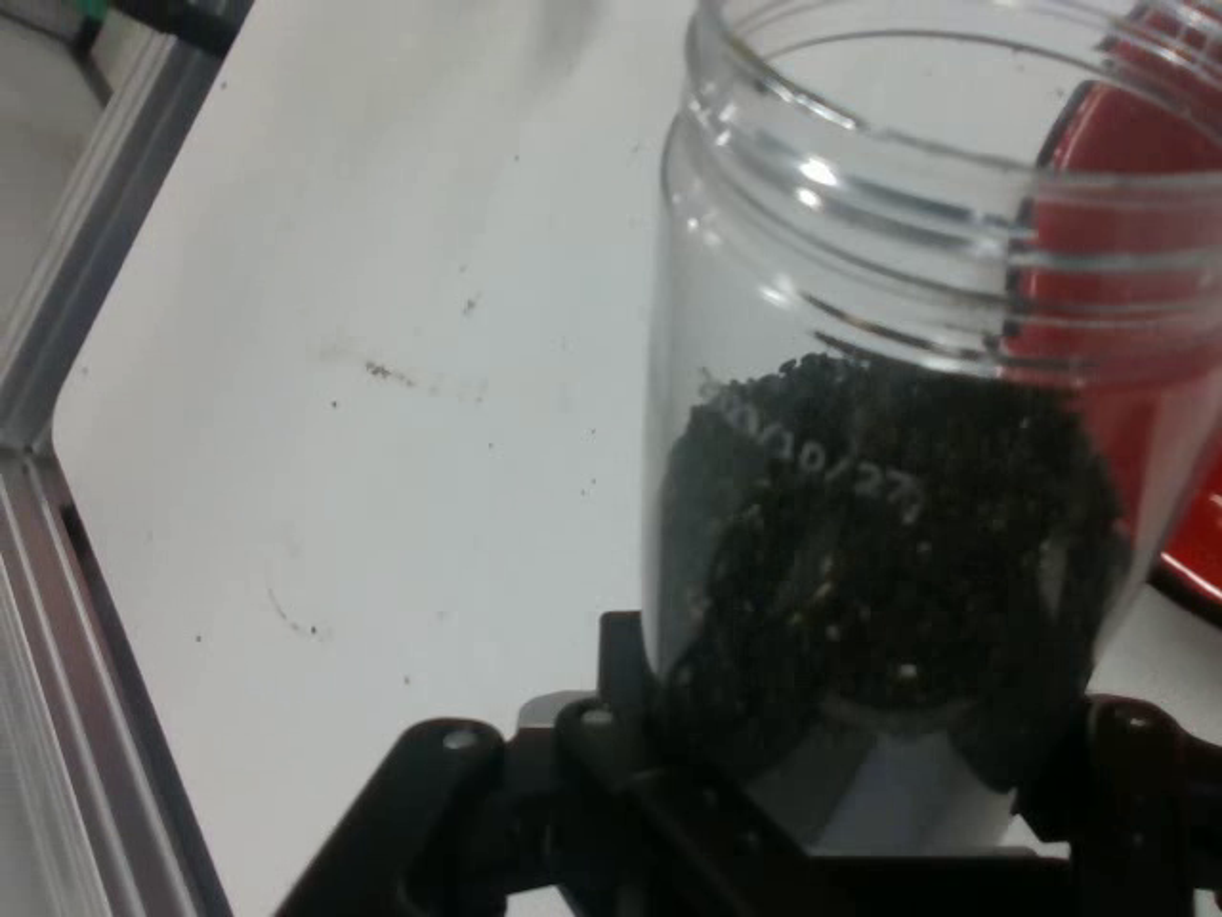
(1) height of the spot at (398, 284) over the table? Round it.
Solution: roughly 0 cm
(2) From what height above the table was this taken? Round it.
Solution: roughly 29 cm
